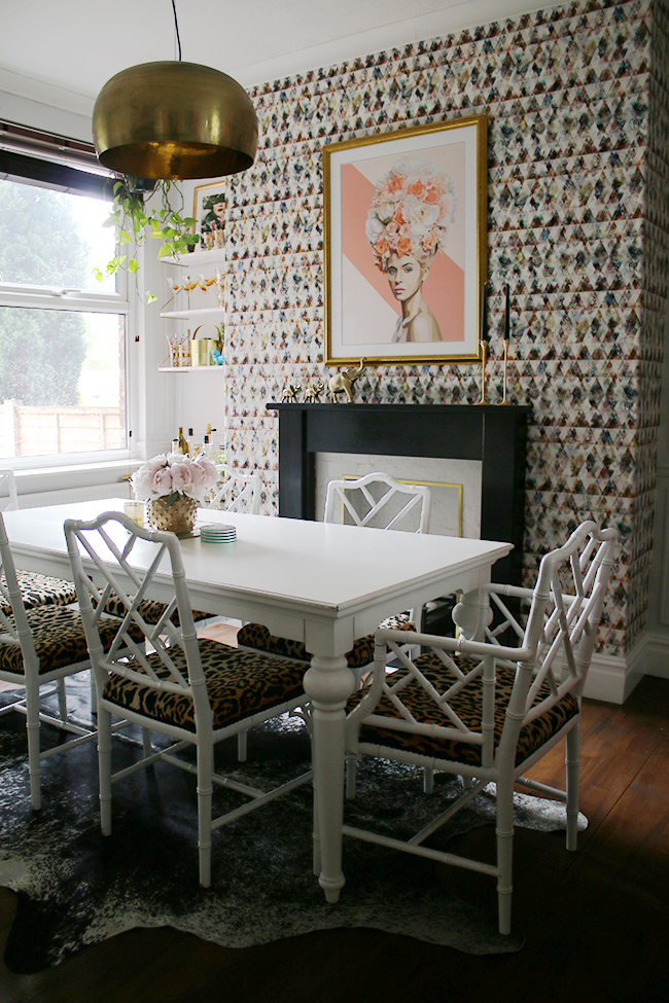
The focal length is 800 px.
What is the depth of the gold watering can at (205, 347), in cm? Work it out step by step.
Opposite edges: (207, 323), (206, 366)
Actual size ≈ 26.4 cm
Size in pixels = √((207 − 206)² + (366 − 323)²) = 43 px
Distance = focal length × actual size / size in pixels = 800 × 26.4 / 43 = 491.2 cm
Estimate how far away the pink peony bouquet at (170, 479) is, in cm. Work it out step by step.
Opposite edges: (131, 475), (220, 476)
Actual size ≈ 28.5 cm
Size in pixels = √((220 − 131)² + (476 − 475)²) = 89 px
Distance = focal length × actual size / size in pixels = 800 × 28.5 / 89 = 256.2 cm
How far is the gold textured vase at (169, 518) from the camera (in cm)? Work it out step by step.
Opposite edges: (148, 515), (196, 515)
Actual size ≈ 15.7 cm
Size in pixels = 196 − 148 = 48 px
Distance = focal length × actual size / size in pixels = 800 × 15.7 / 48 = 261.7 cm
